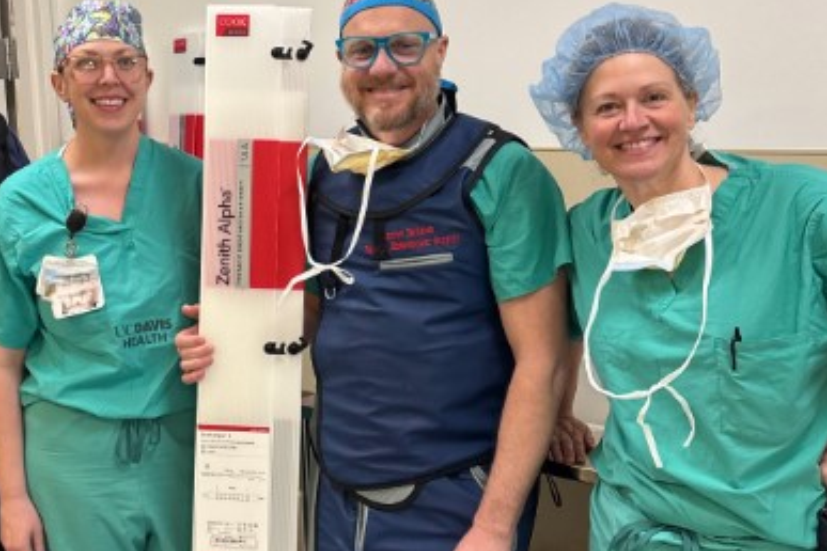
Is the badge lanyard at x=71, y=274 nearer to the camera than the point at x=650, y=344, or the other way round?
The point at x=650, y=344
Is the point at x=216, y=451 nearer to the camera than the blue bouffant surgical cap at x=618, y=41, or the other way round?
The blue bouffant surgical cap at x=618, y=41
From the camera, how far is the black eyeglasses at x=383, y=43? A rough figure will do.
Around 1.8 meters
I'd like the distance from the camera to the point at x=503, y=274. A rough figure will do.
Around 1.7 meters
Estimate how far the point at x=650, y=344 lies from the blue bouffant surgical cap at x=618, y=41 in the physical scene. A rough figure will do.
Around 0.4 meters
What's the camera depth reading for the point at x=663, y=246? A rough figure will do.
Around 1.6 meters
